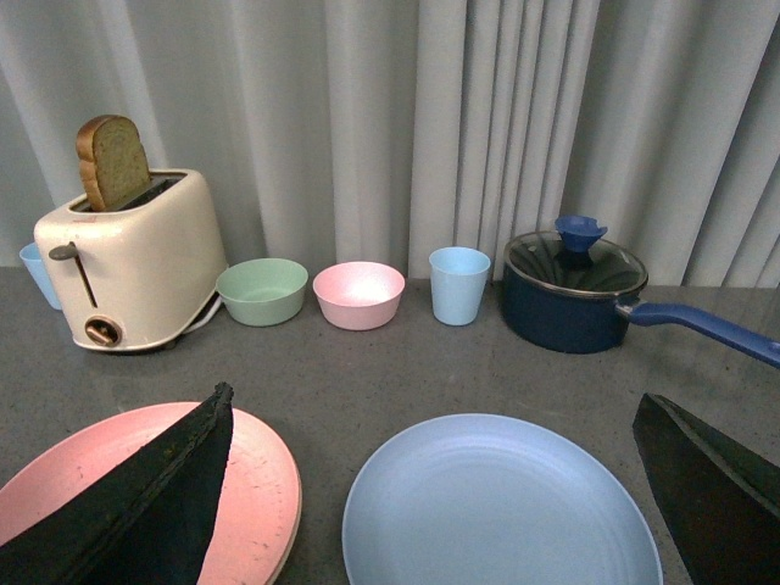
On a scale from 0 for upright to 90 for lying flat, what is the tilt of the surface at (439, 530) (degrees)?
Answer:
89°
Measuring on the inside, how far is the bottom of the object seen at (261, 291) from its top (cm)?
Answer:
4cm
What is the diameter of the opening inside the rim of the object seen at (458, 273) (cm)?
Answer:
7cm
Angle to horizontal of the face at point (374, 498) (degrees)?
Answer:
40°
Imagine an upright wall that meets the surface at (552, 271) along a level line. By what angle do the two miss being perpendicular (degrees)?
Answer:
2°
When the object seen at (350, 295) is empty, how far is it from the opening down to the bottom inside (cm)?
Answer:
4cm
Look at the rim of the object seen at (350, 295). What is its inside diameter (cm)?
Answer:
11cm
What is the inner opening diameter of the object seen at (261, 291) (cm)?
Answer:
11cm
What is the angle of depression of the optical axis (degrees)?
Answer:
30°
